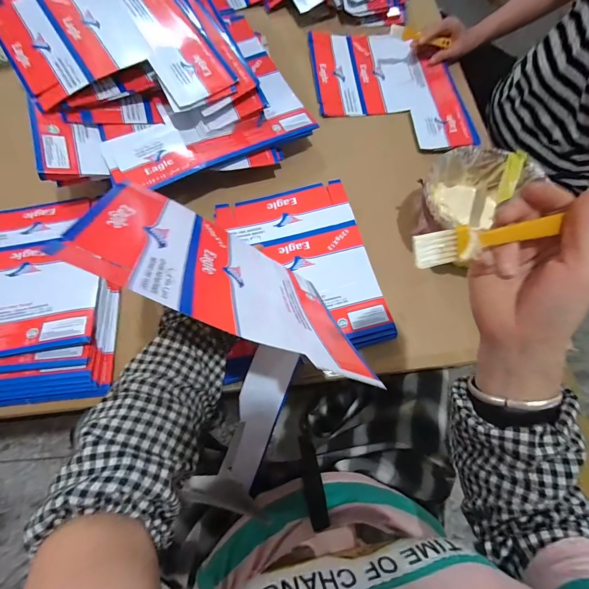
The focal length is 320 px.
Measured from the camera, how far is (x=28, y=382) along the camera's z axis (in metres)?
0.44

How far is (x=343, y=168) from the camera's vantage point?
61.8cm

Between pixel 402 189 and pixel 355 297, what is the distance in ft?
0.83

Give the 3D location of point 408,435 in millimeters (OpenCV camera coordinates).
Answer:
(175, 216, 486)

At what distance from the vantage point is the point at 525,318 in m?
0.23

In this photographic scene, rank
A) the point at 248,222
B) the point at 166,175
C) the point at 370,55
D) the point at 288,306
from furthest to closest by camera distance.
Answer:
the point at 370,55
the point at 248,222
the point at 166,175
the point at 288,306

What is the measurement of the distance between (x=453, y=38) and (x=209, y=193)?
63.1 cm

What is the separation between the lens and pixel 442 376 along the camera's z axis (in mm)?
537

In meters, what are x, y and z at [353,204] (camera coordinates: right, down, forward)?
(0.113, -0.173, 0.606)

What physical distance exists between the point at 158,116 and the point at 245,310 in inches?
17.55

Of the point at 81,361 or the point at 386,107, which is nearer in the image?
the point at 81,361

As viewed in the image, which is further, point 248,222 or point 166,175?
point 248,222

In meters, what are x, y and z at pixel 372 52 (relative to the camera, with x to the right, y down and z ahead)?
(0.178, -0.554, 0.724)

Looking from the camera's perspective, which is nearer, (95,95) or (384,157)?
(95,95)

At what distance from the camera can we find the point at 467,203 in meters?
0.58

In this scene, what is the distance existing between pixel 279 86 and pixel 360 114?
0.18m

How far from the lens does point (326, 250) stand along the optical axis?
54.6cm

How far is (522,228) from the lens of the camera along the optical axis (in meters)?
0.21

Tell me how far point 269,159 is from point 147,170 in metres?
0.20

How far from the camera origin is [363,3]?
72.8 cm

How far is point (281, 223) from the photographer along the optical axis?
0.56m

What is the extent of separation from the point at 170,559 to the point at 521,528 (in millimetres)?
424

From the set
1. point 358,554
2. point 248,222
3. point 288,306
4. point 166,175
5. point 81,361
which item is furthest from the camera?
point 248,222
